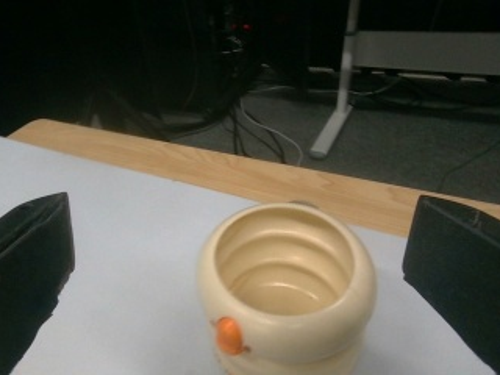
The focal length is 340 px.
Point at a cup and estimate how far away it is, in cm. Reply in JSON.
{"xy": [286, 275], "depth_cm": 25.3}
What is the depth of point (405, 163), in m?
1.320
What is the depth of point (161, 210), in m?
0.383
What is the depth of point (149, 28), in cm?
140.9
